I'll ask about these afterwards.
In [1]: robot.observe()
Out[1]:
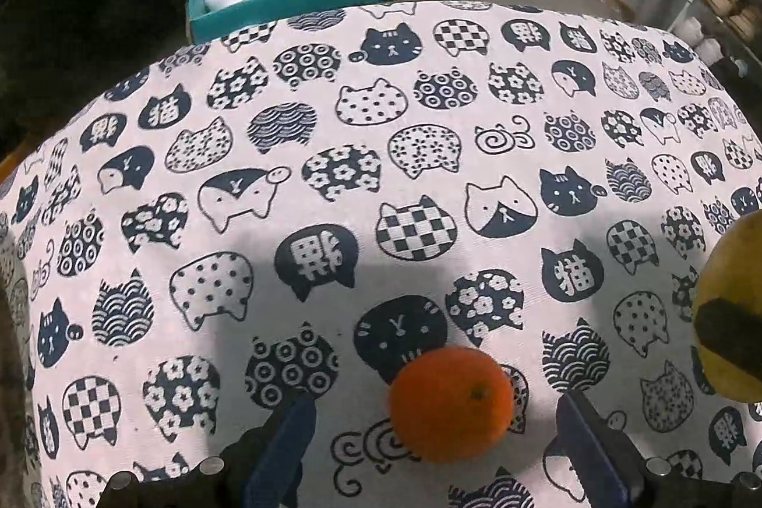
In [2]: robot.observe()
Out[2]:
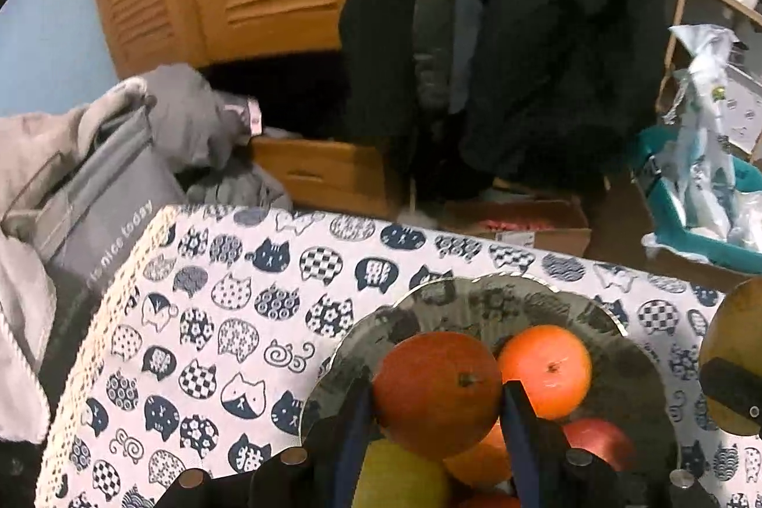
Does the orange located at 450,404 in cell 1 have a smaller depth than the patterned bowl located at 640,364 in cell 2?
yes

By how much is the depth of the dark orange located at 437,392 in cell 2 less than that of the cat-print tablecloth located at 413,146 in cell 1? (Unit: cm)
8.5

